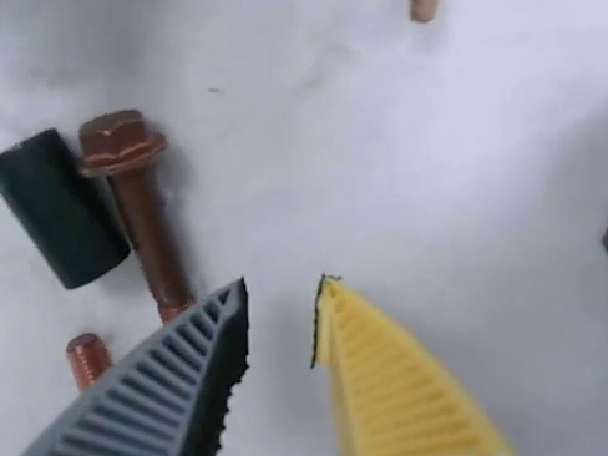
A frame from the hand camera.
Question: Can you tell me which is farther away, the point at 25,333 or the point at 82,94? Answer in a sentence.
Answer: Of the point at 25,333 and the point at 82,94, the camera is farther from the point at 25,333.

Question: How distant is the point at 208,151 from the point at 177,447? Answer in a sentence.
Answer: The actual distance between the point at 177,447 and the point at 208,151 is close to 7.3 cm.

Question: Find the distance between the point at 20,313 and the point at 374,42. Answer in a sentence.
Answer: A string stretched from the point at 20,313 to the point at 374,42 would measure 11.6 cm.

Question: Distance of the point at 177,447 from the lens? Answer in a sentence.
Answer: In this image, the depth of the point at 177,447 is roughly 8.4 cm.

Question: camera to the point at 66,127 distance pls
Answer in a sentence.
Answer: The point at 66,127 appears at a camera distance of 13.4 cm.

